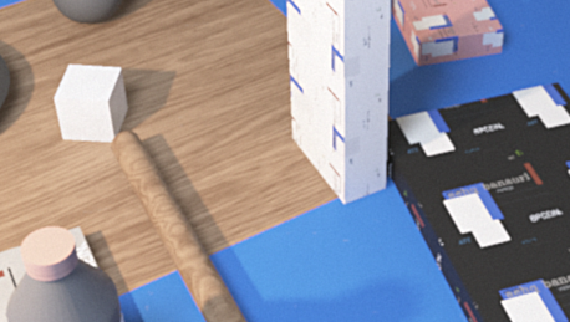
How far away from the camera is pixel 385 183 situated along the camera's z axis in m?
0.910

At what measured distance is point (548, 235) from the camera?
832mm

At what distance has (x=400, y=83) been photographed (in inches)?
39.84

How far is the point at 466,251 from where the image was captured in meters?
0.824

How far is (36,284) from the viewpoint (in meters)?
0.661

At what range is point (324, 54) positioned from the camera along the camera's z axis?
836 mm

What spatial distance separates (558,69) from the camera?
3.344 feet

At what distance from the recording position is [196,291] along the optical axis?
0.816m

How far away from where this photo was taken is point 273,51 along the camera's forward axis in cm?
105.3

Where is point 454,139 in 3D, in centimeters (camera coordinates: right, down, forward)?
(13.5, -1.7, 91.3)

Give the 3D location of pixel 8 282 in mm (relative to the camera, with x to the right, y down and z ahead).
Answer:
(-198, 87, 835)
